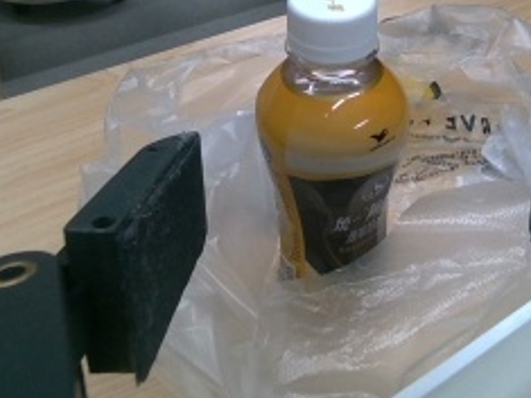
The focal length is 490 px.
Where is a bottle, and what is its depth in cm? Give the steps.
Position in the image: (335, 130)
Opposite edges: (261, 137), (408, 113)
Apparent span = √((408 - 261)² + (137 - 113)²) = 149 px
Physical span ≈ 5.4 cm
Distance from the camera = focal length × physical span / apparent span = 490 × 5.4 / 149 = 17.8 cm
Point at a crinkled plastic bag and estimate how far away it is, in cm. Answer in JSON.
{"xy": [468, 204], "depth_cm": 17.6}
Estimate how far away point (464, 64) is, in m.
0.311
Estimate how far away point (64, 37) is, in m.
1.611
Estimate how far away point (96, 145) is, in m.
0.352
